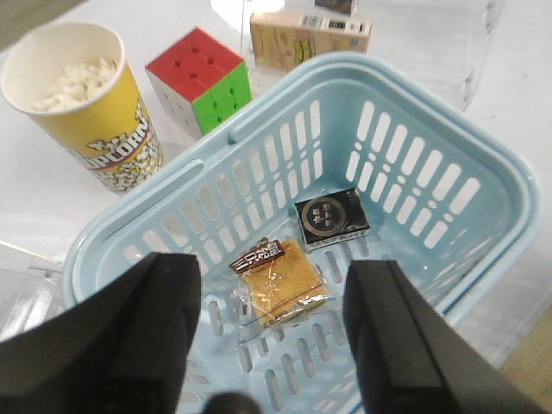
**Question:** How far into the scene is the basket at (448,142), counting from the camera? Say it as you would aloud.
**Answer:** thirty-four centimetres

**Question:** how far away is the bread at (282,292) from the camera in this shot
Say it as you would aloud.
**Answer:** forty-two centimetres

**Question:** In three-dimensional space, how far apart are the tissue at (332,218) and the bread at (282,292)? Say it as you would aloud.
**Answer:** ten centimetres

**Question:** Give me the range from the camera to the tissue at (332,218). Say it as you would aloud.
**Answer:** forty-seven centimetres

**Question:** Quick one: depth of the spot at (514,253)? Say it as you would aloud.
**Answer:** twenty-eight centimetres

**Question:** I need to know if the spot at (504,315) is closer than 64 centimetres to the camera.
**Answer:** yes

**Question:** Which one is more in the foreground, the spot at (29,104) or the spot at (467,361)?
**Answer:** the spot at (467,361)

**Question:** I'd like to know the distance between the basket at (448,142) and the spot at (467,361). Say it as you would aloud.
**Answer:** thirty centimetres

